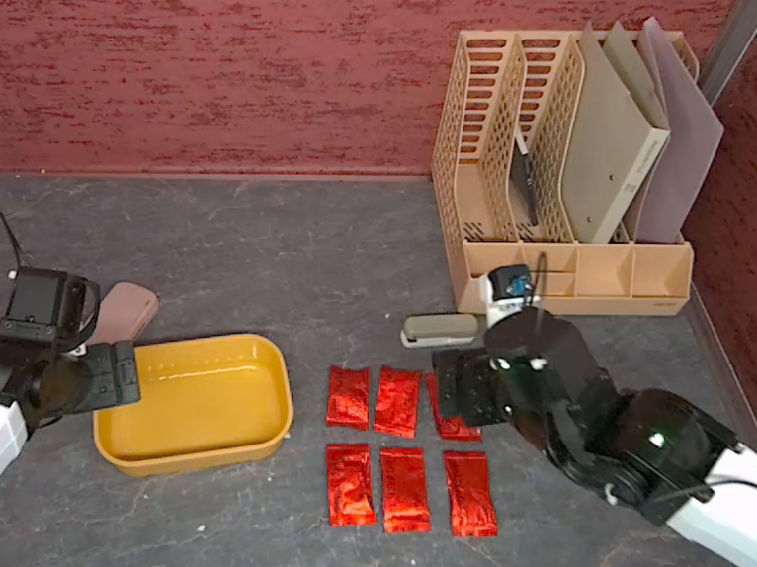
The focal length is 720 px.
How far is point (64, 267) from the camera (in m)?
1.112
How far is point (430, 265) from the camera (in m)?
1.125
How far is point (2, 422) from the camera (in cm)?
52.1
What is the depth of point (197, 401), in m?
0.971
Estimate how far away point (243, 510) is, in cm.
87.8
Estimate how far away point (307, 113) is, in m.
1.173
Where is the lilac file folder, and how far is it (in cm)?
(670, 202), 102.8 cm
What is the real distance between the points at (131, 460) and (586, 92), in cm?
79.0
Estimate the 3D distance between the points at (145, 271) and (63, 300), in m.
0.470
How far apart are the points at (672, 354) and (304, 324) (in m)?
0.531
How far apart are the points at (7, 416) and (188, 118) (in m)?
0.732
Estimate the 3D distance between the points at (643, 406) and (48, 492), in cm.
69.1
